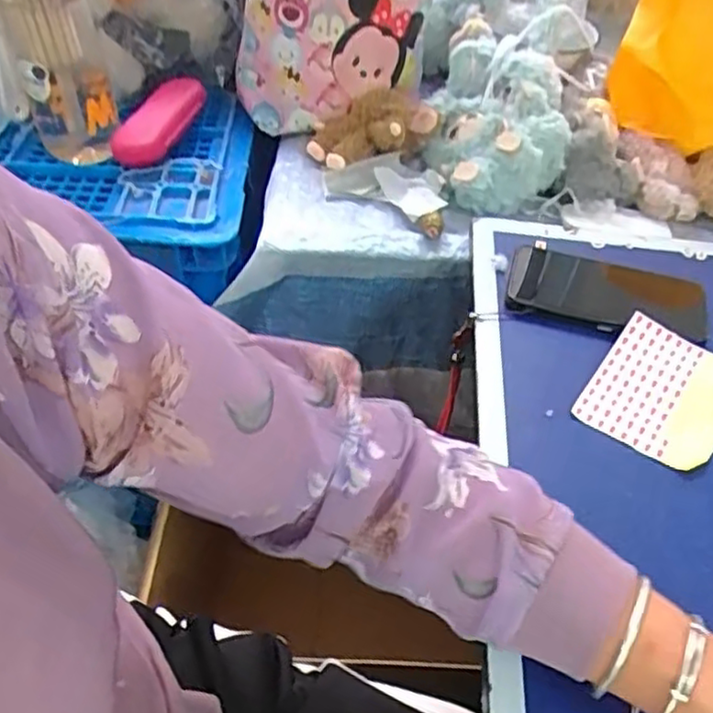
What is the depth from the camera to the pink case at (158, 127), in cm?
71.1
